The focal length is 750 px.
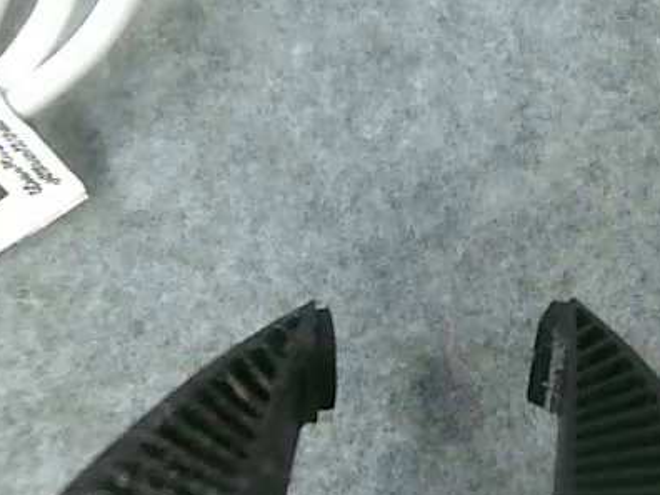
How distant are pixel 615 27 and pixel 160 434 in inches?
4.28

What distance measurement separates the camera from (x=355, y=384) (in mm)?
140

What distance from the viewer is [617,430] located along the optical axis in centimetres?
9.7

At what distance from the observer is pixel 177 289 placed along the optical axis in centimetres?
14.4

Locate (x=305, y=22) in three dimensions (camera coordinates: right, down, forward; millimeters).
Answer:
(-5, -43, 146)

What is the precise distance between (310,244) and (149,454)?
0.179 feet

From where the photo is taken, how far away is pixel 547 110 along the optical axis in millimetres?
141

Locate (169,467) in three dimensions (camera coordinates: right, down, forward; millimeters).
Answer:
(-20, 28, 98)

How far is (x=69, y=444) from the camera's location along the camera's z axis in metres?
0.144

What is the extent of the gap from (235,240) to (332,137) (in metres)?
0.027

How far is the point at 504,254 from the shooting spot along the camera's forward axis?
14.0cm

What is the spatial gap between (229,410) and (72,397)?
0.164 ft

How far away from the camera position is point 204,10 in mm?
147

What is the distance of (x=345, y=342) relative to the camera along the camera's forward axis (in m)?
0.141

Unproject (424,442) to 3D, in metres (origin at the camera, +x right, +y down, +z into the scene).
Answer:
(0.017, 0.036, 0.138)

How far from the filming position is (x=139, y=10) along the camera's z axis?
0.149 metres
